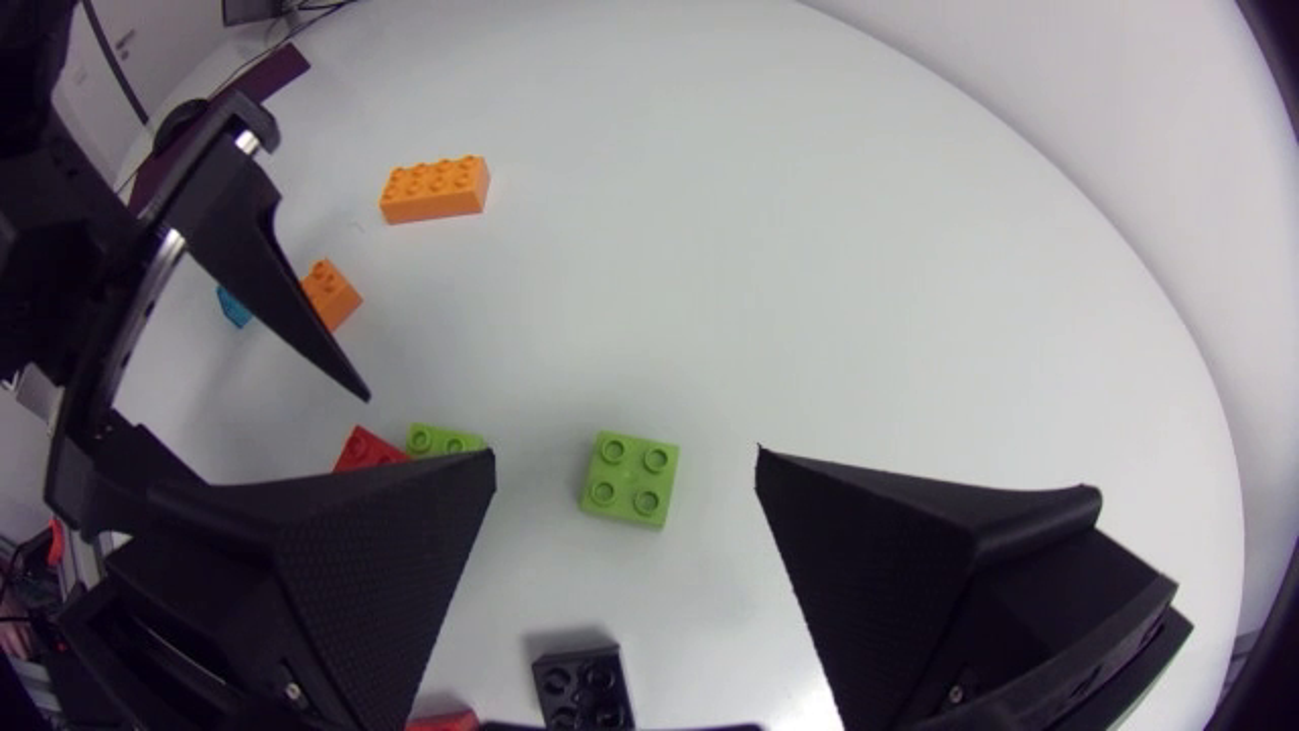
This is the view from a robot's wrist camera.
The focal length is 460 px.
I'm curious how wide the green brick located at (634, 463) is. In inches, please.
1.2 in.
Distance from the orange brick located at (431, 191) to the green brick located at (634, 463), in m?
0.189 m.
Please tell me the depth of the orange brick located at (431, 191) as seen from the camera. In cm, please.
23.8 cm.
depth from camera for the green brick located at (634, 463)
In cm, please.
16.5 cm.
